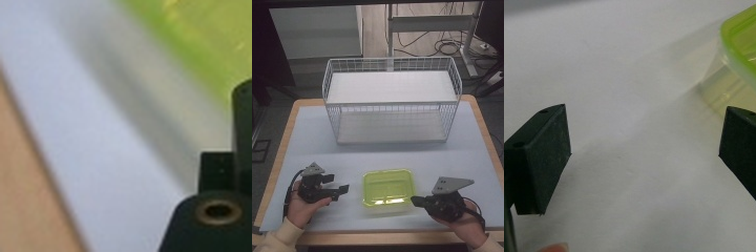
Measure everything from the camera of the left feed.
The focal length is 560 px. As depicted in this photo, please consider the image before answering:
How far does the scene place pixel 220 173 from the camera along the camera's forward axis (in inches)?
3.52

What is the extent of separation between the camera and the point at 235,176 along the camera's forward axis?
8.0 cm

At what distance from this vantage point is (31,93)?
0.783 feet

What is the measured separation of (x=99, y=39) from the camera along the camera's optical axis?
24.4 centimetres

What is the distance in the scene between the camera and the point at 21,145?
0.777ft

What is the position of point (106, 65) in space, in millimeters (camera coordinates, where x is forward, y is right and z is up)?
(235, -7, 25)

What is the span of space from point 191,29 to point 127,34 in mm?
30

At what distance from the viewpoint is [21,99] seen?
240 millimetres

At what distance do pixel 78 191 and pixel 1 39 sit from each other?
0.296 ft

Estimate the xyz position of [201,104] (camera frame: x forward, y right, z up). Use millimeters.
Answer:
(211, 29, 8)

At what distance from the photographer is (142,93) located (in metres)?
0.222

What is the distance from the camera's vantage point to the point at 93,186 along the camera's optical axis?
0.207 meters

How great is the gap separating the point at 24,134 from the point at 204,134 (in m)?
0.077

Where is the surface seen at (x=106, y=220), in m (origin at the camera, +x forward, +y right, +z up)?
(0.198, -0.005, -0.032)

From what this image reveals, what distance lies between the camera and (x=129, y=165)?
20.6 centimetres
